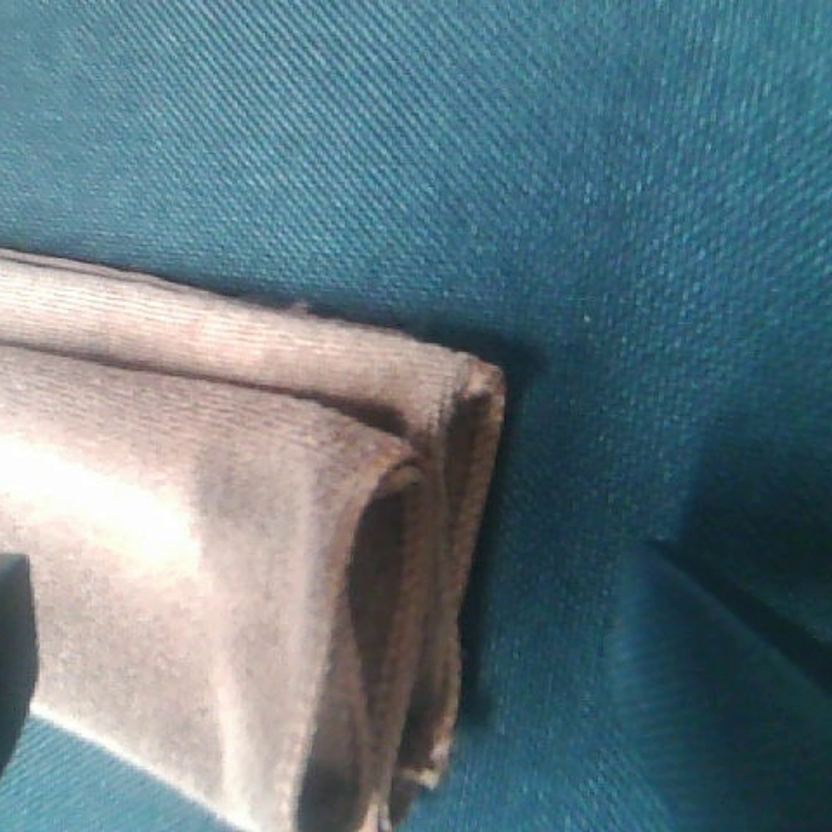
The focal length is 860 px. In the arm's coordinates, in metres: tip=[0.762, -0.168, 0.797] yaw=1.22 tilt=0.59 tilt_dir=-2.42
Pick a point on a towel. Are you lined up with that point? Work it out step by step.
Towel: at (238, 486)
Spot straight below the gripper: (319, 611)
Gap right in the image ~ -0.016 m
Gap up in the image ~ 0.014 m
Image right, in the arm's axes = (cos(yaw), sin(yaw)) = (cos(1.22), sin(1.22)) = (0.344, 0.939)
Image up, in the arm's axes = (-sin(yaw), cos(yaw)) = (-0.939, 0.344)
Move = gap right * image right + gap up * image up = -0.016 * (0.344, 0.939) + 0.014 * (-0.939, 0.344) = (-0.019, -0.010) m
Target = tip + move = (0.762, -0.168) + (-0.019, -0.010) = (0.743, -0.178) m
Distance to move = sqrt((-0.019)**2 + (-0.010)**2) = 0.021 m
Lined up (within 0.02 m)? 0.021 >= 0.02, so no
